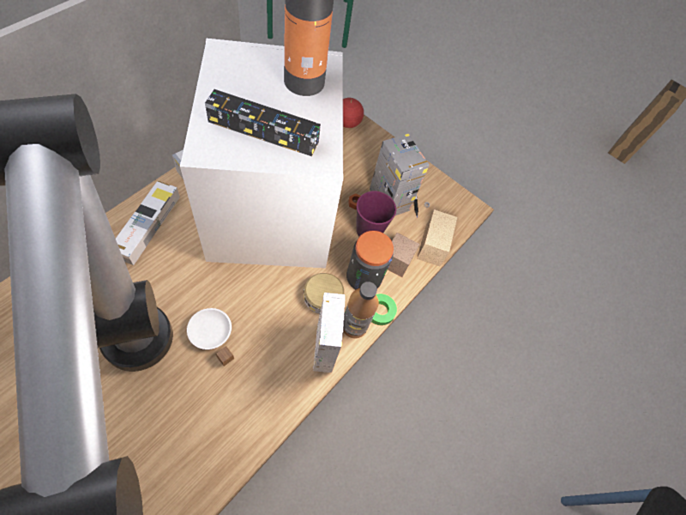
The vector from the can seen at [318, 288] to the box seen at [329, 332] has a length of 0.194 m.
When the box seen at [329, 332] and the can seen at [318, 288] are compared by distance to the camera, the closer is the box.
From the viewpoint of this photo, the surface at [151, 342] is 0.909 m away.
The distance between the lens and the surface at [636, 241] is 2.083 m.
